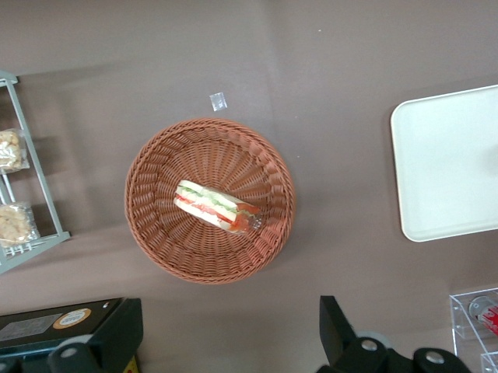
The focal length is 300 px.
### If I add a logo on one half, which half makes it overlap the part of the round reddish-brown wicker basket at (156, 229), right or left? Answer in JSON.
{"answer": "left"}

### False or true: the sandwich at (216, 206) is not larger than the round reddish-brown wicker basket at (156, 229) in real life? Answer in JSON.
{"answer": "true"}

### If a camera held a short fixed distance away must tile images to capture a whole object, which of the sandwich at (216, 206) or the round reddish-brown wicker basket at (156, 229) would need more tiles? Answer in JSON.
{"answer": "the round reddish-brown wicker basket"}

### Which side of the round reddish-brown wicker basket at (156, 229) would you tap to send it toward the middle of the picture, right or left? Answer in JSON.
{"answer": "left"}

